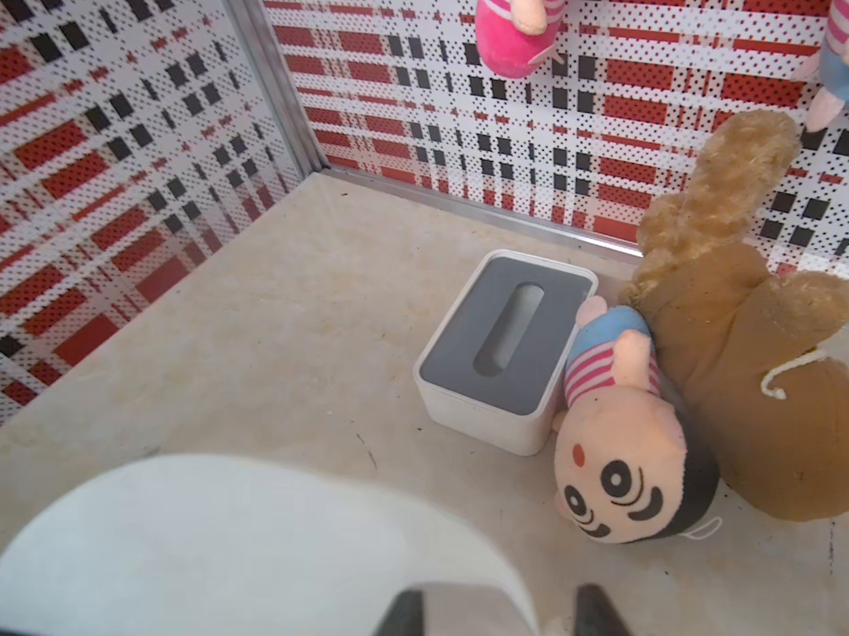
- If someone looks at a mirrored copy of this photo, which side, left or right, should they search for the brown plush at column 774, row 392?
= left
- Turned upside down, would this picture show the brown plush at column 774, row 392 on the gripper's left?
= yes
